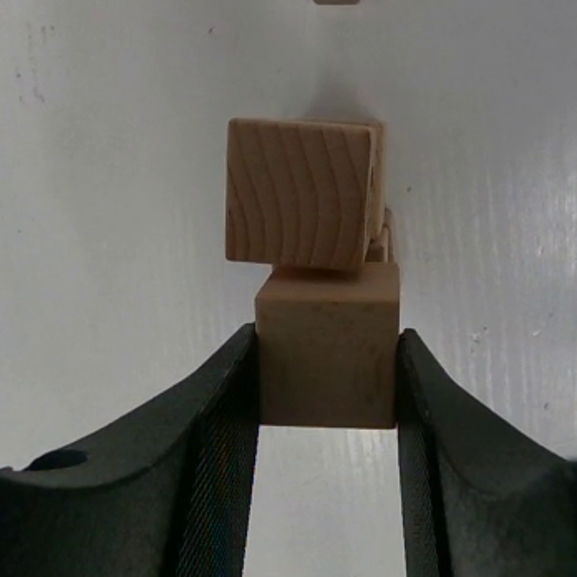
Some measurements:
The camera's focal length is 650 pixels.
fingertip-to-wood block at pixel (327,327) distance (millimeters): 18
